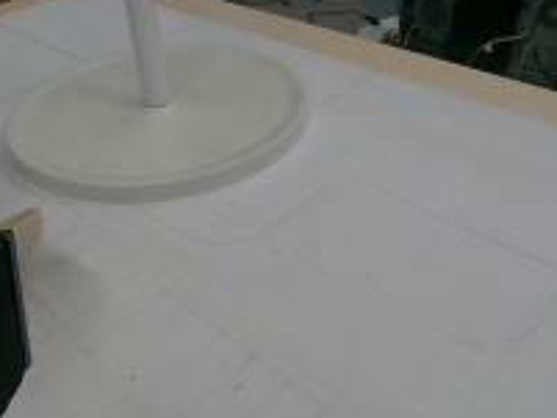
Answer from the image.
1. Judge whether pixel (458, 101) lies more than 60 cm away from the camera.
no
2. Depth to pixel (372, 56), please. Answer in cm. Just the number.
50.1
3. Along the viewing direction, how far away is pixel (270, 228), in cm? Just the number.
31.8
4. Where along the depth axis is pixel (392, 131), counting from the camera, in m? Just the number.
0.397
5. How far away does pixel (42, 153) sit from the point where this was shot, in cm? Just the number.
36.9
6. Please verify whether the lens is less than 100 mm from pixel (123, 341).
no
